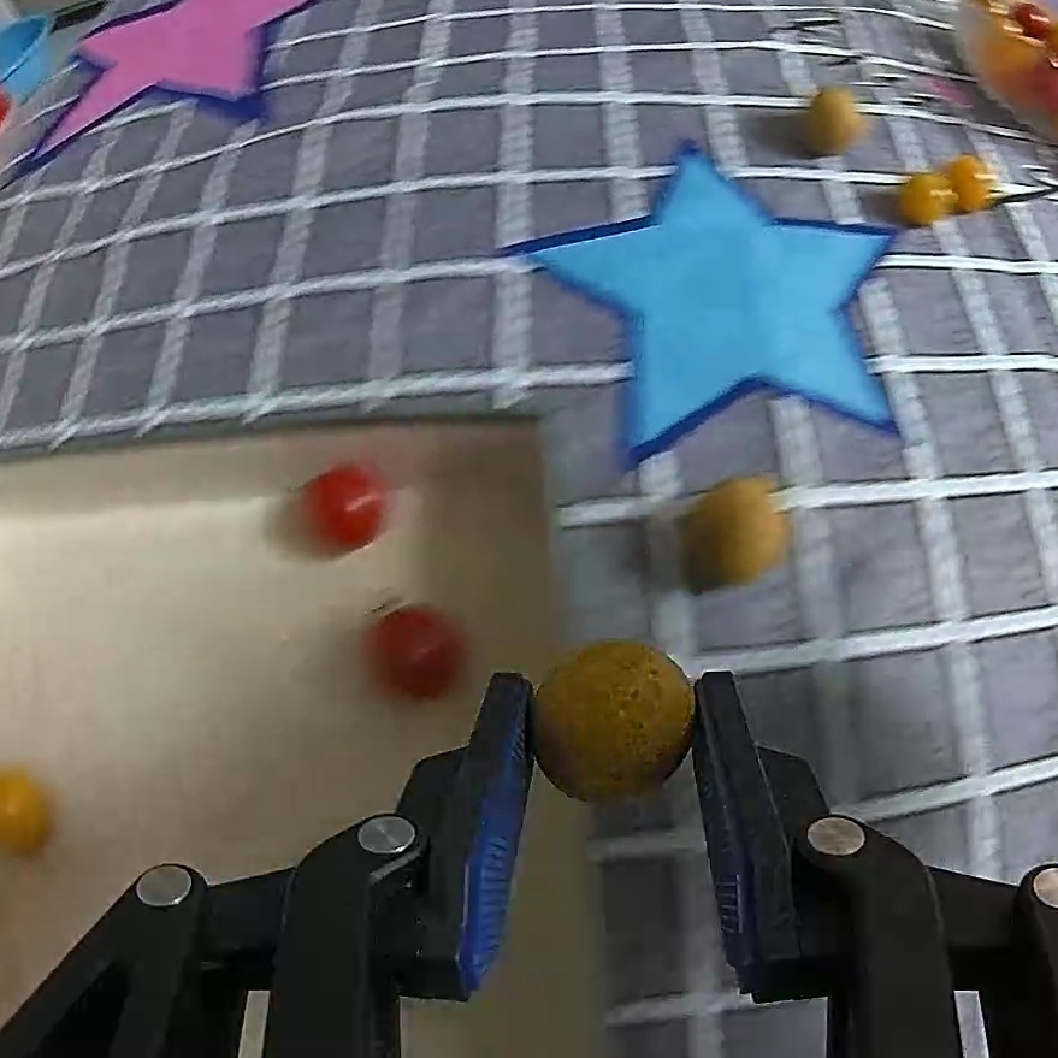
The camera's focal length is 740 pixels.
Question: Mirror the photo across its vertical centre line. From the red cherry tomato seen at (414, 645), which way is the olive-yellow fruit seen at (615, 704) now, left or right?
(A) right
(B) left
Answer: (B)

Question: To make the red cherry tomato seen at (414, 645) bump the olive-yellow fruit seen at (615, 704) by a sideways shove, should the shove go rightward or leftward, as the camera sees it?
(A) leftward
(B) rightward
Answer: (B)

Question: With a depth crop keeping only points closer than some threshold, which of the red cherry tomato seen at (414, 645) or the olive-yellow fruit seen at (615, 704) could be kept while the other is removed?
(A) the red cherry tomato
(B) the olive-yellow fruit
Answer: (B)

